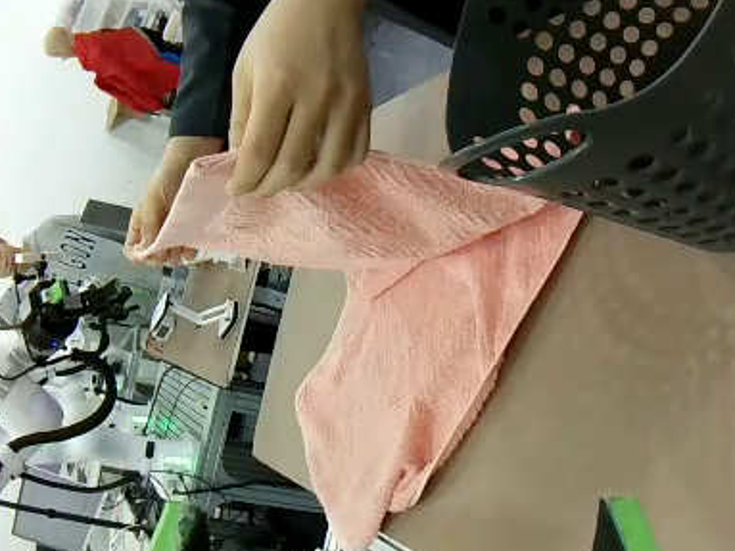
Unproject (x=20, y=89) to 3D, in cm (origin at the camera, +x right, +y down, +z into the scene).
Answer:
(-210.8, -115.3, 375.7)

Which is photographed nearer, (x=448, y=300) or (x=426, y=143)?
(x=448, y=300)

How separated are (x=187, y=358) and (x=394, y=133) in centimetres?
159.9

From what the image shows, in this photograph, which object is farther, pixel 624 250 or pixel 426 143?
pixel 426 143

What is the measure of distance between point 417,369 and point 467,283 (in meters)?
0.117

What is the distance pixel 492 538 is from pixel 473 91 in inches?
15.07

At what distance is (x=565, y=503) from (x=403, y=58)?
3.041 meters

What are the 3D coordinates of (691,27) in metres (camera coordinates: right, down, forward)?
(0.255, -0.200, 0.485)

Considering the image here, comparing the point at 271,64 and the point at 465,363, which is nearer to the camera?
the point at 271,64

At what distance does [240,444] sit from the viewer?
209.9 centimetres

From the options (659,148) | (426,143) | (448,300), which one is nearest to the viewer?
(659,148)

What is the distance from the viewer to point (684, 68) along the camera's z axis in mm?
273

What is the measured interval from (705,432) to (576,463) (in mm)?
125

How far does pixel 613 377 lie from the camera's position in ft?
1.693

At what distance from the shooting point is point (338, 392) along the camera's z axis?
3.036ft

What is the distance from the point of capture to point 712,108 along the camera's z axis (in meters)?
0.293

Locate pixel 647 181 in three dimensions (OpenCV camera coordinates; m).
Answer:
(0.143, -0.049, 0.333)

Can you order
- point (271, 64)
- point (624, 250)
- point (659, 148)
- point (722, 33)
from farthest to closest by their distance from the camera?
point (624, 250) > point (271, 64) > point (659, 148) > point (722, 33)

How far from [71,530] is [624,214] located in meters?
2.917

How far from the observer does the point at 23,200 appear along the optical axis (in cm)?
378.6

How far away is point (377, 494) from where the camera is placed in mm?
737

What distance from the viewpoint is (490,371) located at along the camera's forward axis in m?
0.637

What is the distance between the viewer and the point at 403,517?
71.4 cm
